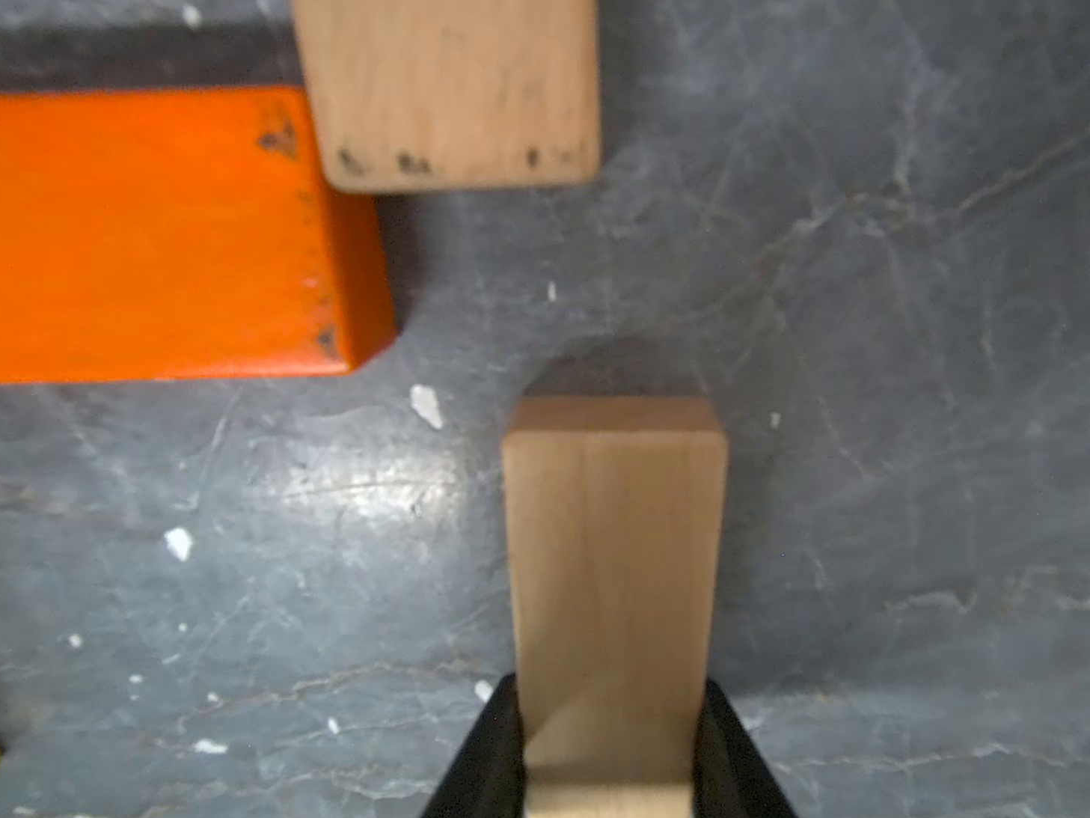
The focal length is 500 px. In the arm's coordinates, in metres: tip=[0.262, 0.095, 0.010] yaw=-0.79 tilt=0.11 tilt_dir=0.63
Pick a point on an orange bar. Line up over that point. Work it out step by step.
Orange bar: pixel (127, 235)
Spot straight below the gripper: (618, 700)
Gap right in the picture ≈ -0.056 m
Gap up in the picture ≈ 0.078 m
Picture right, in the arm's axes = (cos(yaw), sin(yaw)) = (cos(-0.79), sin(-0.79)) = (0.704, -0.710)
Picture up, in the arm's axes = (-sin(yaw), cos(yaw)) = (0.710, 0.704)
Move = gap right × picture right + gap up × picture up = -0.056 × (0.704, -0.710) + 0.078 × (0.710, 0.704) = (0.016, 0.095) m
Target = tip + move = (0.262, 0.095) + (0.016, 0.095) = (0.278, 0.190) m
Length of the move = √(0.016² + 0.095²) = 0.096 m
Lined up before the move (within 0.02 m)? 0.096 ≥ 0.02, so no
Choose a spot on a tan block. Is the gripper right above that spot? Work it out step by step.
Tan block: pixel (617, 545)
Spot straight below the gripper: (618, 700)
Gap right in the picture ≈ -0.001 m
Gap up in the picture ≈ 0.040 m
Picture right, in the arm's axes = (cos(yaw), sin(yaw)) = (cos(-0.79), sin(-0.79)) = (0.704, -0.710)
Picture up, in the arm's axes = (-sin(yaw), cos(yaw)) = (0.710, 0.704)
Move = gap right × picture right + gap up × picture up = -0.001 × (0.704, -0.710) + 0.040 × (0.710, 0.704) = (0.028, 0.029) m
Target = tip + move = (0.262, 0.095) + (0.028, 0.029) = (0.290, 0.124) m
Length of the move = √(0.028² + 0.029²) = 0.040 m
Lined up (within 0.02 m)? 0.040 ≥ 0.02, so no
